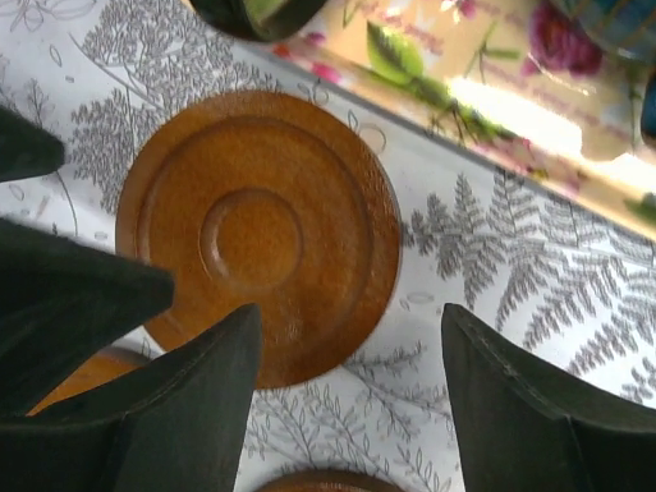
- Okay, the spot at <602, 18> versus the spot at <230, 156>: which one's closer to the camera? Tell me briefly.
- Pretty sure it's the spot at <602, 18>.
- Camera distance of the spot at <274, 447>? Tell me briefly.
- About 202 mm.
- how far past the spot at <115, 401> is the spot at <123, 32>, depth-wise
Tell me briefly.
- Around 123 mm deeper.
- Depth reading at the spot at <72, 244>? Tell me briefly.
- I'd estimate 116 mm.
